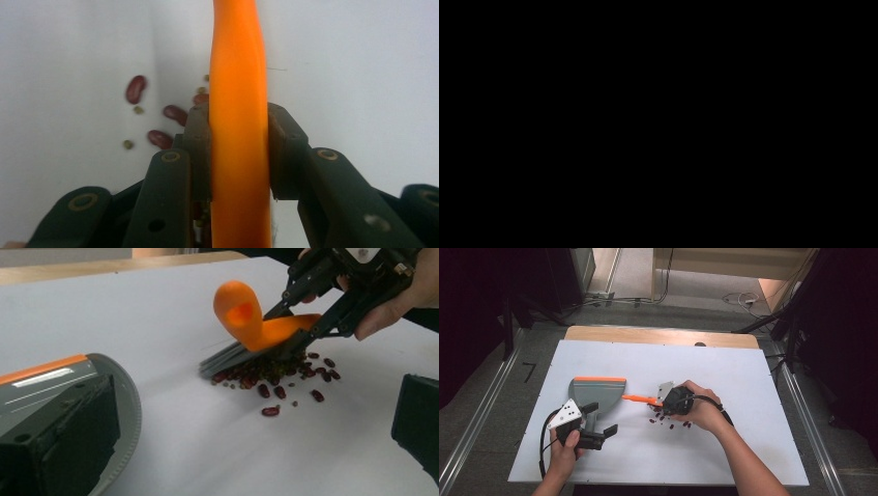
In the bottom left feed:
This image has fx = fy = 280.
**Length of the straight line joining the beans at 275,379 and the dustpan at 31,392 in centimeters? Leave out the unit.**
21

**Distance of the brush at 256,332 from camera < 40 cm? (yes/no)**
Yes.

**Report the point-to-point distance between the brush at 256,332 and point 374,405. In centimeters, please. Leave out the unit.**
16

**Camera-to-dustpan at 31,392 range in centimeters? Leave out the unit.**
21

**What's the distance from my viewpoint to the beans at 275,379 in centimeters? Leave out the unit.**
28

